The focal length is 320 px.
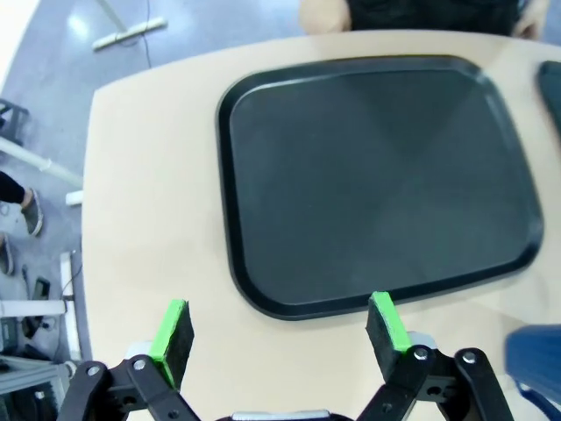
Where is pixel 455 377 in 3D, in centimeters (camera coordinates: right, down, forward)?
(5.7, 5.3, 8.3)

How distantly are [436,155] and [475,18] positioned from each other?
268 mm

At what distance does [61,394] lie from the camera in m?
0.991

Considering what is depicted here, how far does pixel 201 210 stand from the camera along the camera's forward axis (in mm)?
318

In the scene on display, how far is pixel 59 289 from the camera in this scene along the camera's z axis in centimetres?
122.9

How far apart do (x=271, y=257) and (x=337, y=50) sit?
25.6cm

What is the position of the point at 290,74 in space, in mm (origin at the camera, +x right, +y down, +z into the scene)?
(12, -159, 334)

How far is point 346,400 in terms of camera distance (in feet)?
0.871

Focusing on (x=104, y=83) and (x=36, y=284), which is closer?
(x=36, y=284)

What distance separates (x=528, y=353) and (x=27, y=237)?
6.302 feet

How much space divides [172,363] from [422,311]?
0.254 m

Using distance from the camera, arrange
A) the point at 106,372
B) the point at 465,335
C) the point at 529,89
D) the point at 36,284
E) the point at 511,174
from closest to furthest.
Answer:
1. the point at 106,372
2. the point at 465,335
3. the point at 511,174
4. the point at 529,89
5. the point at 36,284

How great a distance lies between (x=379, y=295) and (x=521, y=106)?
0.373 meters

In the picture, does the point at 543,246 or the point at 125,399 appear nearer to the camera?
the point at 125,399

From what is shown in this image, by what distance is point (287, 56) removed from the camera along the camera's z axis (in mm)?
349

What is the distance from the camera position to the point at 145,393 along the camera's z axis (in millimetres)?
74

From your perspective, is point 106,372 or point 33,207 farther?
point 33,207

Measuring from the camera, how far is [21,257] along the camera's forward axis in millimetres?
1289

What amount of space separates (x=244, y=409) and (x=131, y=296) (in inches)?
6.49

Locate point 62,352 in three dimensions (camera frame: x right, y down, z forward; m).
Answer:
(-1.031, 0.645, 1.155)

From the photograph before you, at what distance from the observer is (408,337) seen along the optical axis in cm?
10.1

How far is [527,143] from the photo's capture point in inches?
11.84

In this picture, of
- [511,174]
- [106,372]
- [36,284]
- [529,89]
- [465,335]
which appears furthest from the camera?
[36,284]
